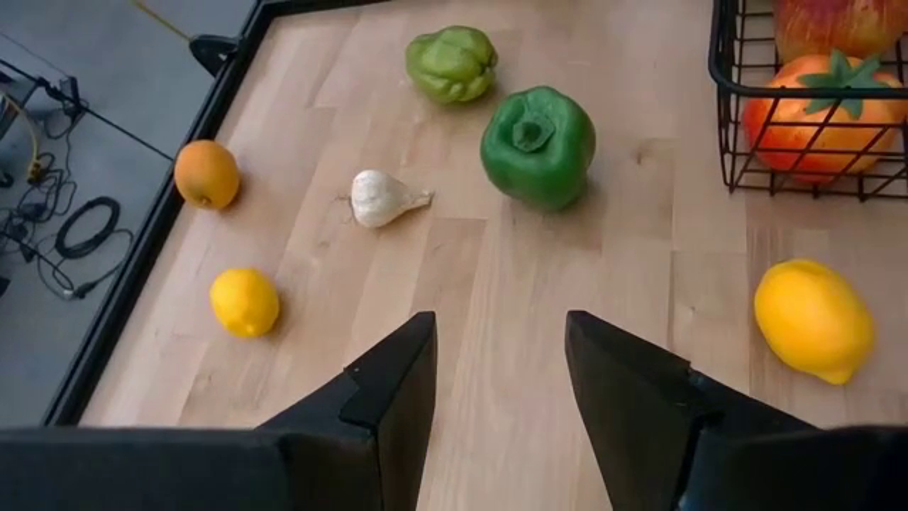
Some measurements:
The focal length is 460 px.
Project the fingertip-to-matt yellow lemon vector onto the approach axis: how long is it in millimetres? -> 120
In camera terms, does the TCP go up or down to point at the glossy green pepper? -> up
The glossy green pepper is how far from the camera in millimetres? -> 305
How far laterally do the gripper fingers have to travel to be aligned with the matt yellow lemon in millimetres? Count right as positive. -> 178
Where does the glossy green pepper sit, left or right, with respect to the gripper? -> right
